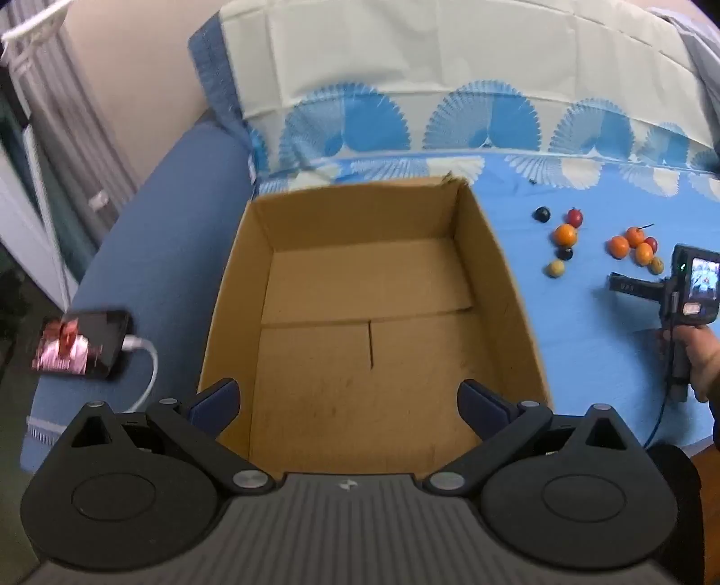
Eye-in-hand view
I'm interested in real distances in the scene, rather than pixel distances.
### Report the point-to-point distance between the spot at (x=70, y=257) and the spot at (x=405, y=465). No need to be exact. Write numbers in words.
eighty-five centimetres

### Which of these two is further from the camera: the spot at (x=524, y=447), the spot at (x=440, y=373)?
the spot at (x=440, y=373)

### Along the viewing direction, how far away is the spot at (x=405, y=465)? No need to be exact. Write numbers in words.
twenty-nine centimetres

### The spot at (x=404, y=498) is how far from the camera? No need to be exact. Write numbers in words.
five centimetres

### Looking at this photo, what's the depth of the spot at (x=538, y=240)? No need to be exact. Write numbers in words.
forty-six centimetres

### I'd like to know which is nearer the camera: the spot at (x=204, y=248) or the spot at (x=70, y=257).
the spot at (x=204, y=248)

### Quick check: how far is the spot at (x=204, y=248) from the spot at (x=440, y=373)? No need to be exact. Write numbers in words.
thirty-two centimetres

